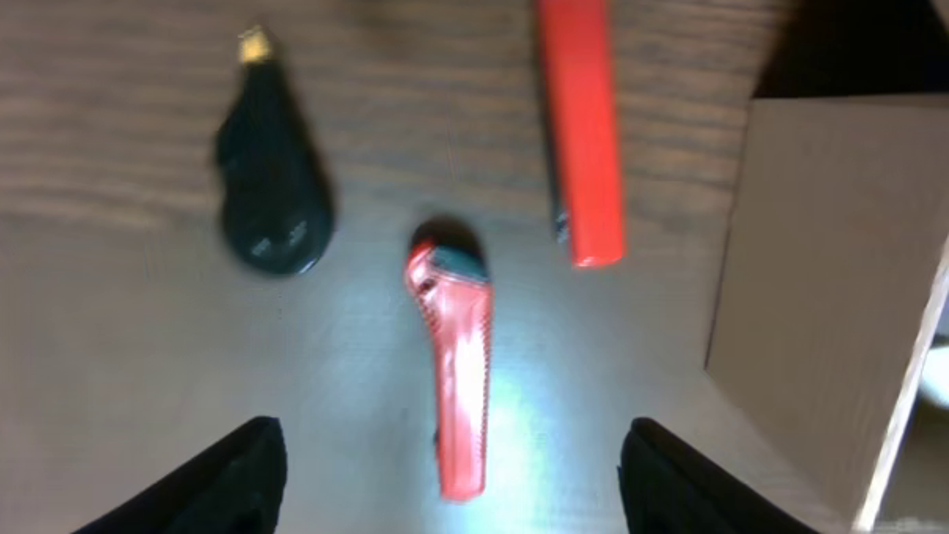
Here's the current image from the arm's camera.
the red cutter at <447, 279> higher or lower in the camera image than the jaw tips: higher
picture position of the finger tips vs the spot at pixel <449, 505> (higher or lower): higher
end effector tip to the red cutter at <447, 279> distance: 12.8 cm
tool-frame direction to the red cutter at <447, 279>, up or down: down
